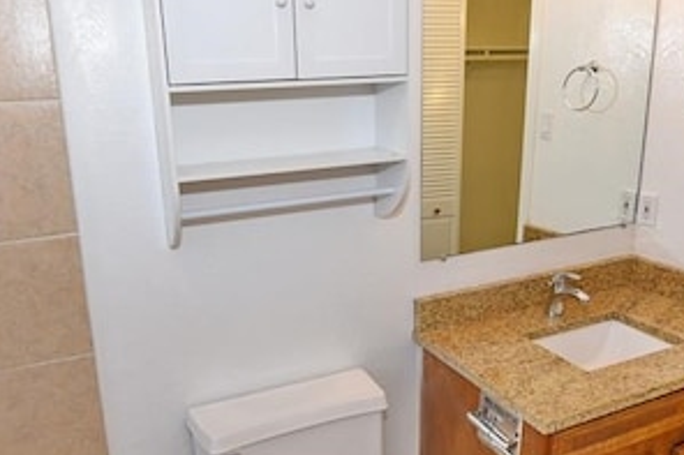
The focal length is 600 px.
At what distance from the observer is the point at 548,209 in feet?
6.38

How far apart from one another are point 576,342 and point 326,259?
0.84 meters

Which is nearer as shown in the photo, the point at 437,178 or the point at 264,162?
the point at 264,162

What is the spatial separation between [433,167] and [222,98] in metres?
0.63

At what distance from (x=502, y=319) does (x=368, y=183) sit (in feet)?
2.11

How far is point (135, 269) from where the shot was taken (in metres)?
1.39

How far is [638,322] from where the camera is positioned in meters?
1.87

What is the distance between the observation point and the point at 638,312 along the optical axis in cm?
193

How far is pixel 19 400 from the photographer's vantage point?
1328mm

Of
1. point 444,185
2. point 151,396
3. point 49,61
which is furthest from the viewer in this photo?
point 444,185

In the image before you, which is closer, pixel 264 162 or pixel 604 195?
pixel 264 162

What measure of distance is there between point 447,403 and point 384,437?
0.86 feet

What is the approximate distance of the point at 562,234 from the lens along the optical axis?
1.97m

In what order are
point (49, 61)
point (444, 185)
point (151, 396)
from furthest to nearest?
point (444, 185) > point (151, 396) > point (49, 61)

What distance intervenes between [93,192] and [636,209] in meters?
1.72

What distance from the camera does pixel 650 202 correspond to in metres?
2.04

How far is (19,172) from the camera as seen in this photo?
1226 mm

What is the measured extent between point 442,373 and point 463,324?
0.59 feet

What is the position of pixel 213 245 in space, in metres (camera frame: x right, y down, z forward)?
(-0.32, 0.05, 1.46)

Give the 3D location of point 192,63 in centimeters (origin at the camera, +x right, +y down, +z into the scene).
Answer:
(-31, -33, 120)

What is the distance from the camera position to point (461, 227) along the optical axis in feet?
5.86

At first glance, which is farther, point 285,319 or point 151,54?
point 285,319

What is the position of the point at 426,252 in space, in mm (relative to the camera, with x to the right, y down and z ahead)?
(237, 73, 1735)
